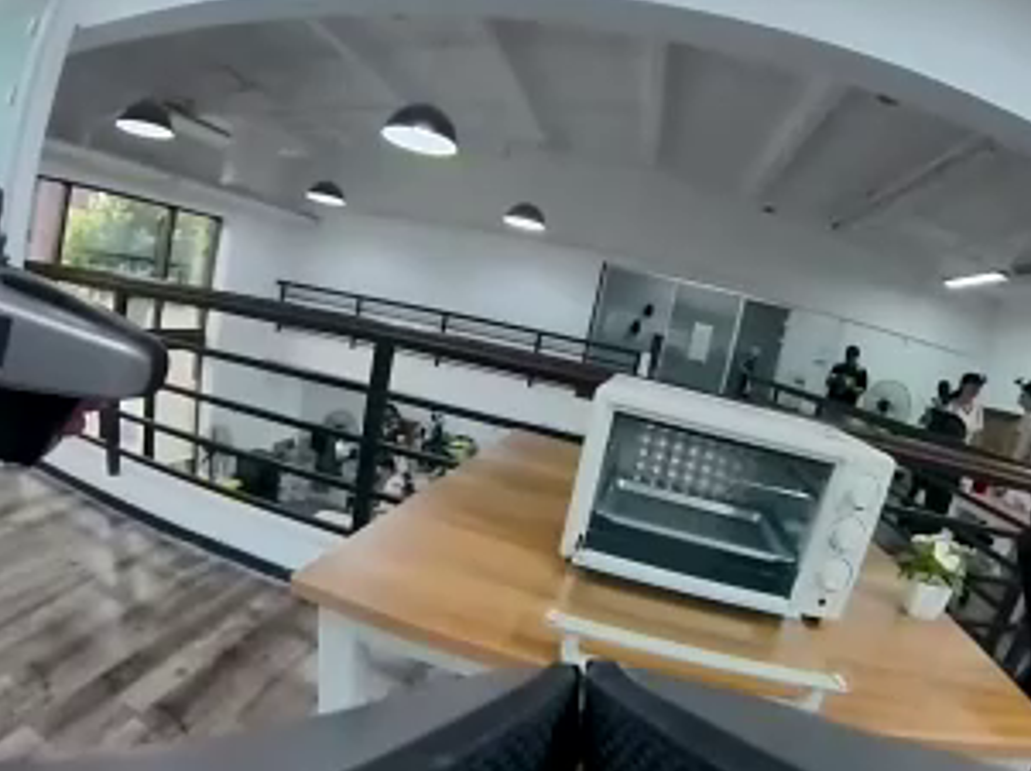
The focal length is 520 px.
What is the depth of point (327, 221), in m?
5.73
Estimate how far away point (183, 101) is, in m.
3.90
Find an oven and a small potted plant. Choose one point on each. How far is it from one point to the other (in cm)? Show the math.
Oven: pixel (731, 505), depth: about 93.2 cm
Small potted plant: pixel (929, 573), depth: about 78.5 cm
Offset across the image: about 34.6 cm
Depth offset = 93.2 - 78.5 = 14.7 cm
Straight-line distance = sqrt(offset across the image^2 + depth offset^2) = sqrt(34.6^2 + 14.7^2) = 37.6 cm
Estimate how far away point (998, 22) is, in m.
1.28
